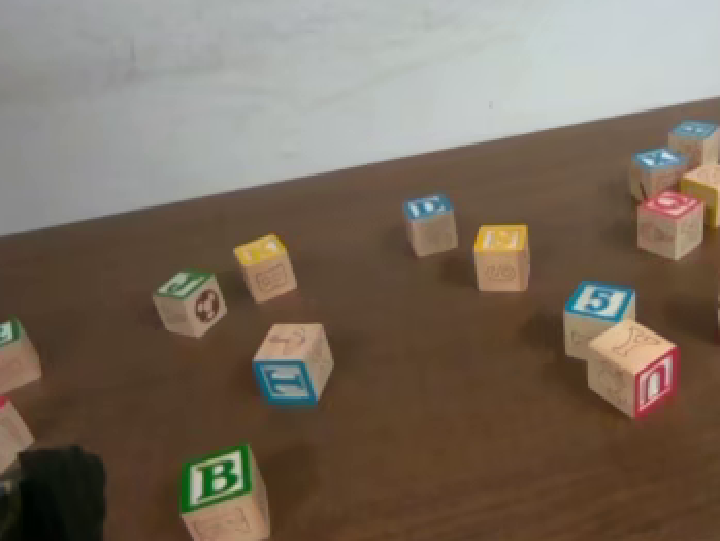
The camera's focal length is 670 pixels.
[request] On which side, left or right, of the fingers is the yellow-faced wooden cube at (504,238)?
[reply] right
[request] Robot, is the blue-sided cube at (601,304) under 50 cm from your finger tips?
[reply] yes
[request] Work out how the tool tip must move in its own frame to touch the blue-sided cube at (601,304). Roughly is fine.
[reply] right by 9 cm, down by 11 cm, forward by 23 cm
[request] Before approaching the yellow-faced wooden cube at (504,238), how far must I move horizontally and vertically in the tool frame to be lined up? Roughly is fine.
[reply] right by 4 cm, down by 11 cm
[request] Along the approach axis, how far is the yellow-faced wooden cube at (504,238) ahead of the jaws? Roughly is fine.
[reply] 31 cm
